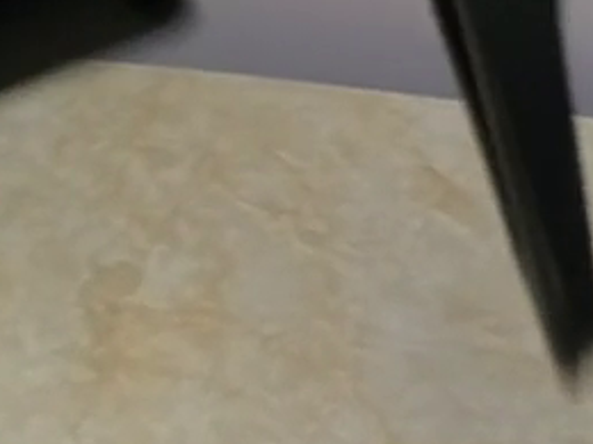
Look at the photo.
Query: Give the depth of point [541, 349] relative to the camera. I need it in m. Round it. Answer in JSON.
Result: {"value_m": 0.55}
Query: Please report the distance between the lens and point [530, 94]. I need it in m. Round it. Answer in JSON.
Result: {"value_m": 0.12}
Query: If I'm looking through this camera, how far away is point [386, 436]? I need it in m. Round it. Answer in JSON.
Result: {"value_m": 0.50}
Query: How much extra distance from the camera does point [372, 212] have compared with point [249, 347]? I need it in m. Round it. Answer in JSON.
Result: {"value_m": 0.09}
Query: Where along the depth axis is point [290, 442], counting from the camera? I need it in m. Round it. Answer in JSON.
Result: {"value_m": 0.49}
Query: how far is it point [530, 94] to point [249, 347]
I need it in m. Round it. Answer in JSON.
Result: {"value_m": 0.42}
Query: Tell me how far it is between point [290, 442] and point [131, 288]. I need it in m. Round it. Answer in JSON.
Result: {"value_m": 0.11}
